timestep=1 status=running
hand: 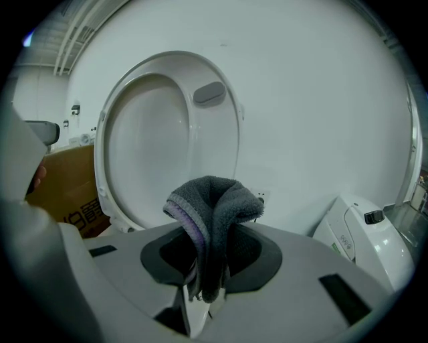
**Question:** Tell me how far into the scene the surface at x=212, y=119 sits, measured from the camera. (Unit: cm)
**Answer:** 11.3 centimeters

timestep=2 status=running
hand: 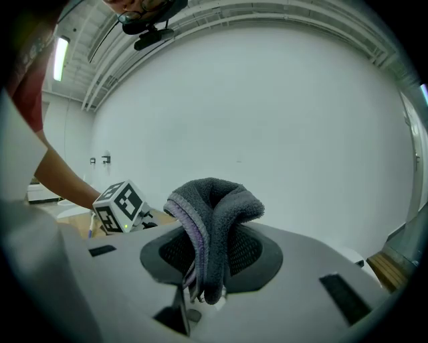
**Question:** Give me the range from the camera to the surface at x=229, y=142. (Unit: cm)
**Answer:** 53.9 centimeters

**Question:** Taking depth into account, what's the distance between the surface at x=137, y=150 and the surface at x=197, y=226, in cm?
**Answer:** 102.2 centimeters

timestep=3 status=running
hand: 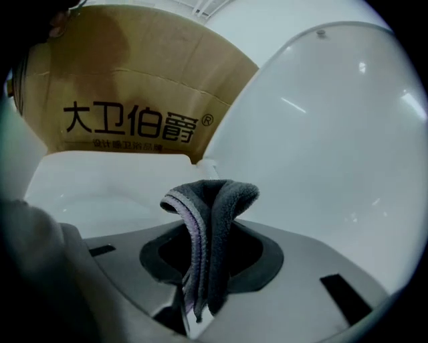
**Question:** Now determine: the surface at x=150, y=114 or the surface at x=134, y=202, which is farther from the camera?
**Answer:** the surface at x=150, y=114

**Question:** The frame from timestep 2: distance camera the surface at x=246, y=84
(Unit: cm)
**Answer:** 50.3 centimeters

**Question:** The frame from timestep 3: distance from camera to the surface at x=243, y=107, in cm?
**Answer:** 12.3 centimeters

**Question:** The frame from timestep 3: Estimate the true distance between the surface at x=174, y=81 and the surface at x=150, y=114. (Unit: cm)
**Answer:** 8.8 centimeters

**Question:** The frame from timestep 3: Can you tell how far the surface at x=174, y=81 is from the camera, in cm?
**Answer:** 15.4 centimeters

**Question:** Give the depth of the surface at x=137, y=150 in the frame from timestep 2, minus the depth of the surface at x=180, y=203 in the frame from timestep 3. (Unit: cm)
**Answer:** 70.7 centimeters

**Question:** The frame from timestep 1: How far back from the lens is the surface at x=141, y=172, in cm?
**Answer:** 16.2 centimeters

